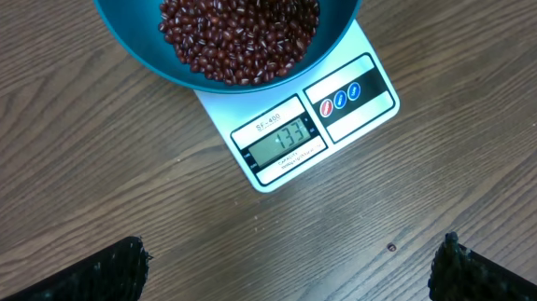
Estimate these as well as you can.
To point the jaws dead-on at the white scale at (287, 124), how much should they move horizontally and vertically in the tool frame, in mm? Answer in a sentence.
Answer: The in-plane displacement from the gripper axis to the white scale at (287, 124) amounts to 7 millimetres to the left and 25 millimetres down.
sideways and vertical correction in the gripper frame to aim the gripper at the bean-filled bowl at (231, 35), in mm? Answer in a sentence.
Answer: The in-plane displacement from the gripper axis to the bean-filled bowl at (231, 35) amounts to 46 millimetres to the left and 49 millimetres up.
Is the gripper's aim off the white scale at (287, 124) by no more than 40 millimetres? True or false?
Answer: true
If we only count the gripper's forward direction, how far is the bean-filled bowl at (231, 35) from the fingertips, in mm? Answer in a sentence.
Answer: The fingertips would draw level with the bean-filled bowl after a forward move of 163 millimetres.
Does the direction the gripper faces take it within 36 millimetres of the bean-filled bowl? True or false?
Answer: false
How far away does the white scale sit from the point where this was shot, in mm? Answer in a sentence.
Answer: The depth of the white scale is 263 millimetres.
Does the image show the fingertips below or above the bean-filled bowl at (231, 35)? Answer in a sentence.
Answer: The fingertips appear below the bean-filled bowl at (231, 35) in the image.
